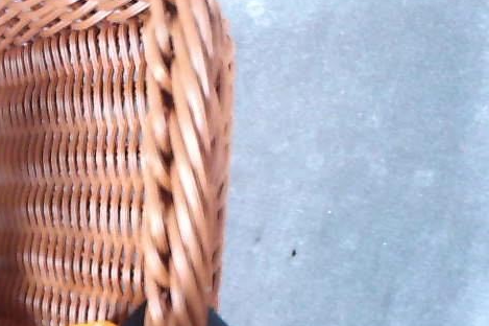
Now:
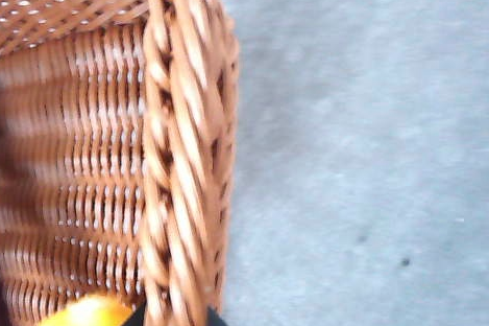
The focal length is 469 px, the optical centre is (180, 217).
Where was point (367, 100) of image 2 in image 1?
[245, 124]
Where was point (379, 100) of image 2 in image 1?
[254, 123]
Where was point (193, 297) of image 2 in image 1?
moved
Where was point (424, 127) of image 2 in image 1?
[292, 141]
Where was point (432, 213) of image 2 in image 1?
[307, 210]
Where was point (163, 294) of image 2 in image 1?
moved
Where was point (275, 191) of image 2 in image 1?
hidden
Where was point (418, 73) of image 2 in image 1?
[281, 99]
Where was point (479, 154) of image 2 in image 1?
[335, 157]
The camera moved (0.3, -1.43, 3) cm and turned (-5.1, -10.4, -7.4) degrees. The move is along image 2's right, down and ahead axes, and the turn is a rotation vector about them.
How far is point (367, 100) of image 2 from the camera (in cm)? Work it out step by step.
Match in image 1: (245, 124)
Lens distortion: small
With the camera's turn undone = (245, 124) rotated by (5.1, 10.4, 7.4) degrees = (353, 90)
Shift in x = 353 - 367 = -14 px
Pixels from centre = 353 - 180 = 173 px
Depth = (focal length * move right - pixels from centre * move ahead) / shift = (469 * 0.3 - 173 * 3) / (-14) = (140.7 - 519) / (-14) = -378.3 / (-14) = 27.0 cm
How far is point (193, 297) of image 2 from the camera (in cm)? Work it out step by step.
Match in image 1: it moved, so can't triangulate
Estimated depth ≈ 10.0 cm
